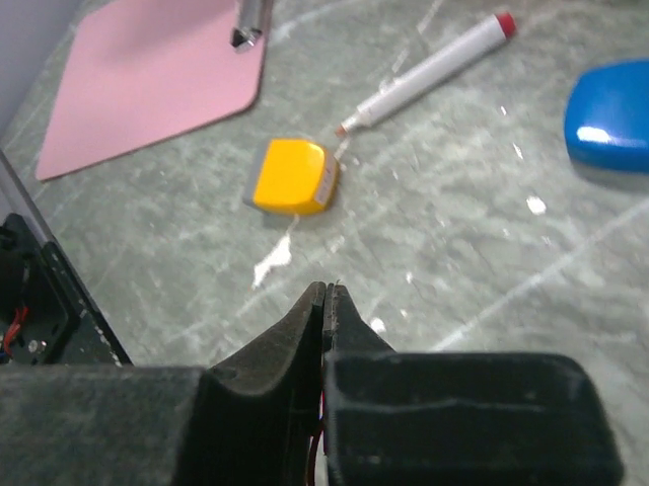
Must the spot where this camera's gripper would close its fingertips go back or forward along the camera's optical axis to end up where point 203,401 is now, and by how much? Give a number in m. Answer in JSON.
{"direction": "back", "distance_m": 0.115}

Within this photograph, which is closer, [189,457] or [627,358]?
[189,457]

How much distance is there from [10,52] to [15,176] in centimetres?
16.5

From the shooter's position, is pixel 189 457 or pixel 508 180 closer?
pixel 189 457

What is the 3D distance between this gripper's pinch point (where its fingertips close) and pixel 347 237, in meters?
0.102

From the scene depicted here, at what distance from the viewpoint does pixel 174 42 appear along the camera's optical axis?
40.9 centimetres

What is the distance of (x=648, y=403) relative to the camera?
0.509ft

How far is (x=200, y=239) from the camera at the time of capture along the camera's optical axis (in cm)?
31.5

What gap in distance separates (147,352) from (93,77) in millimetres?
330

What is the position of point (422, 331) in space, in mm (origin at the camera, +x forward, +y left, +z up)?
(209, -47, -43)

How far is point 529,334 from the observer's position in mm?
183

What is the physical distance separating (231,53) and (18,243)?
0.951 ft

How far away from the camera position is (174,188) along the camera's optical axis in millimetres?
349

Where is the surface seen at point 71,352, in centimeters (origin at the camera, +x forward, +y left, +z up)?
(35.9, 20.2, -8.8)

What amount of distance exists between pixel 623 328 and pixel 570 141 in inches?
3.10

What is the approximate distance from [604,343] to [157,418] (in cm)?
18.5

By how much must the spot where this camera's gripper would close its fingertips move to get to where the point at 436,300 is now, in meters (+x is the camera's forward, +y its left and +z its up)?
(0.060, -0.053, -0.010)

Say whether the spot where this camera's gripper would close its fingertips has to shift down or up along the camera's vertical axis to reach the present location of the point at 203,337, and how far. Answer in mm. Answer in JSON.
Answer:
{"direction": "down", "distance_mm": 43}

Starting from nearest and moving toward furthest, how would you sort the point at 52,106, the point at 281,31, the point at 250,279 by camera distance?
the point at 250,279 < the point at 281,31 < the point at 52,106

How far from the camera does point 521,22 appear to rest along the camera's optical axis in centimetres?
22.6

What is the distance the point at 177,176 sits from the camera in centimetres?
35.1

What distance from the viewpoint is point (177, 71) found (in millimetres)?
392

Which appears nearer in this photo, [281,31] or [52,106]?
[281,31]

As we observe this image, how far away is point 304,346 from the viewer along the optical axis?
0.090 m

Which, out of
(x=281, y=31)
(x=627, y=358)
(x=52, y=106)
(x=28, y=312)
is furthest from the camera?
(x=52, y=106)

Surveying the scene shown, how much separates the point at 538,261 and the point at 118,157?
369mm

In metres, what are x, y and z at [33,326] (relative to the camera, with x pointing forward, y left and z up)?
(0.384, 0.247, -0.071)
